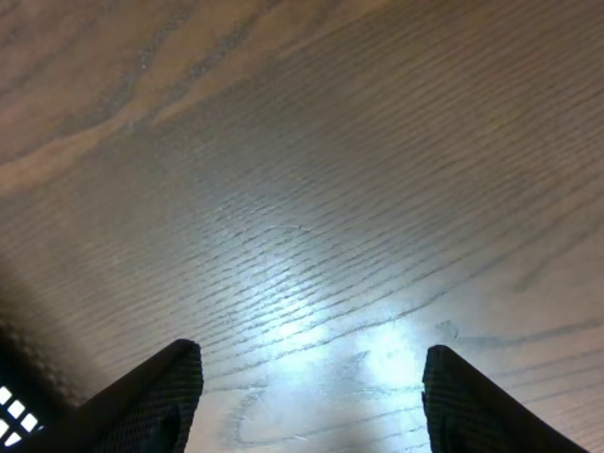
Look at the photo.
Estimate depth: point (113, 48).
20.6 cm
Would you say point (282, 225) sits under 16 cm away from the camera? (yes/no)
No
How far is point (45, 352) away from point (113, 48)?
20.2 cm
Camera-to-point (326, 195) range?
22.8 cm
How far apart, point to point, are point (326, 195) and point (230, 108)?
6.9 cm
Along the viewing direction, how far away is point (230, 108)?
21.3 cm
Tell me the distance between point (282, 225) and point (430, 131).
9.6 cm
